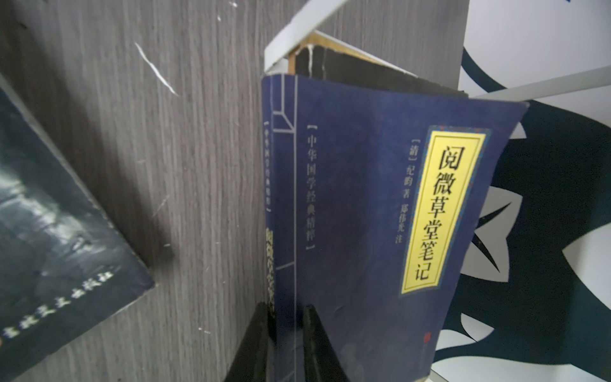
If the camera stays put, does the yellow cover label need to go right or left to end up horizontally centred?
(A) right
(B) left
B
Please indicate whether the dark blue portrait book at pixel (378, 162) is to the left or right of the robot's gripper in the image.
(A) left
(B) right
B
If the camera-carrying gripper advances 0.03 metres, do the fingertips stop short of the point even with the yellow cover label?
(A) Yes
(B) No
A
